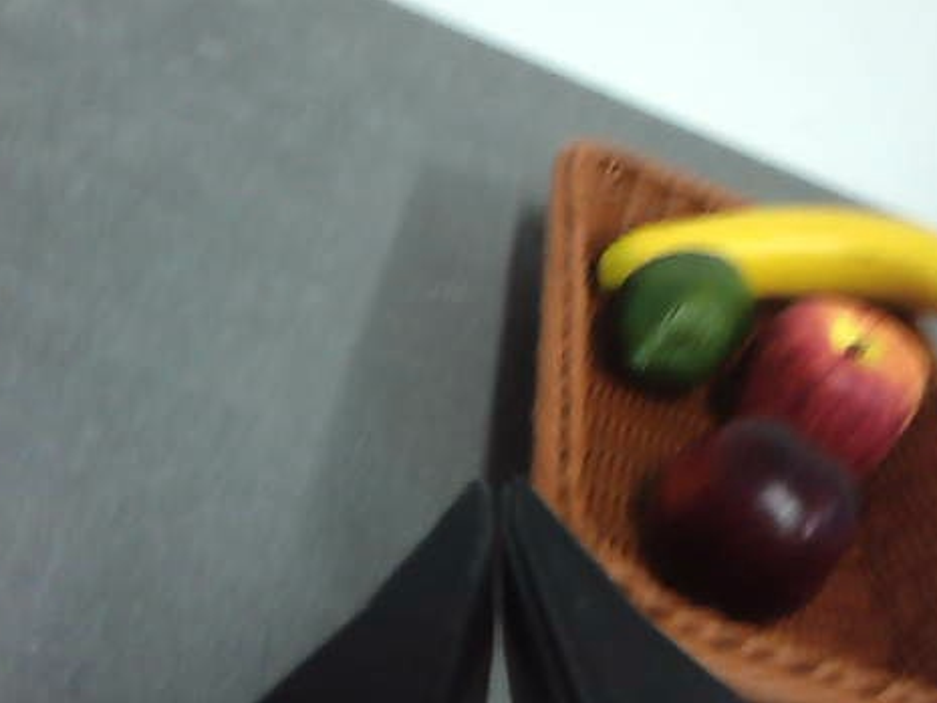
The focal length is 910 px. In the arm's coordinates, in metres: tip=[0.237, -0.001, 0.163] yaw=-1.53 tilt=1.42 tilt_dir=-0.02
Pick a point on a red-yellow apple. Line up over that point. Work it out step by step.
Red-yellow apple: at (835, 379)
Spot straight below the gripper: below the picture
Offset right in the picture ≈ 0.161 m
Offset up in the picture ≈ 0.196 m
Picture right, in the arm's axes = (cos(yaw), sin(yaw)) = (cos(-1.53), sin(-1.53)) = (0.041, -0.999)
Picture up, in the arm's axes = (-sin(yaw), cos(yaw)) = (0.999, 0.041)
Move = offset right × picture right + offset up × picture up = 0.161 × (0.041, -0.999) + 0.196 × (0.999, 0.041) = (0.202, -0.153) m
New position = tip + move = (0.237, -0.001) + (0.202, -0.153) = (0.439, -0.154) m
Length of the move = √(0.202² + (-0.153)²) = 0.253 m
Already lined up (within 0.02 m)? 0.253 ≥ 0.02, so no
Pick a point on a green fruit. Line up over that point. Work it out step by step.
Green fruit: at (680, 319)
Spot straight below the gripper: below the picture
Offset right in the picture ≈ 0.107 m
Offset up in the picture ≈ 0.227 m
Picture right, in the arm's axes = (cos(yaw), sin(yaw)) = (cos(-1.53), sin(-1.53)) = (0.041, -0.999)
Picture up, in the arm's axes = (-sin(yaw), cos(yaw)) = (0.999, 0.041)
Move = offset right × picture right + offset up × picture up = 0.107 × (0.041, -0.999) + 0.227 × (0.999, 0.041) = (0.231, -0.098) m
New position = tip + move = (0.237, -0.001) + (0.231, -0.098) = (0.468, -0.099) m
Length of the move = √(0.231² + (-0.098)²) = 0.251 m
Already lined up (within 0.02 m)? 0.251 ≥ 0.02, so no
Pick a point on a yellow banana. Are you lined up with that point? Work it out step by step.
Yellow banana: at (805, 258)
Spot straight below the gripper: below the picture
Offset right in the picture ≈ 0.175 m
Offset up in the picture ≈ 0.290 m
Picture right, in the arm's axes = (cos(yaw), sin(yaw)) = (cos(-1.53), sin(-1.53)) = (0.041, -0.999)
Picture up, in the arm's axes = (-sin(yaw), cos(yaw)) = (0.999, 0.041)
Move = offset right × picture right + offset up × picture up = 0.175 × (0.041, -0.999) + 0.290 × (0.999, 0.041) = (0.297, -0.163) m
New position = tip + move = (0.237, -0.001) + (0.297, -0.163) = (0.534, -0.164) m
Length of the move = √(0.297² + (-0.163)²) = 0.339 m
Lined up (within 0.02 m)? 0.339 ≥ 0.02, so no
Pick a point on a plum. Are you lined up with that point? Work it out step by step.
Plum: at (758, 512)
Spot straight below the gripper: below the picture
Offset right in the picture ≈ 0.116 m
Offset up in the picture ≈ 0.120 m
Picture right, in the arm's axes = (cos(yaw), sin(yaw)) = (cos(-1.53), sin(-1.53)) = (0.041, -0.999)
Picture up, in the arm's axes = (-sin(yaw), cos(yaw)) = (0.999, 0.041)
Move = offset right × picture right + offset up × picture up = 0.116 × (0.041, -0.999) + 0.120 × (0.999, 0.041) = (0.125, -0.111) m
New position = tip + move = (0.237, -0.001) + (0.125, -0.111) = (0.362, -0.112) m
Length of the move = √(0.125² + (-0.111)²) = 0.167 m
Lined up (within 0.02 m)? 0.167 ≥ 0.02, so no
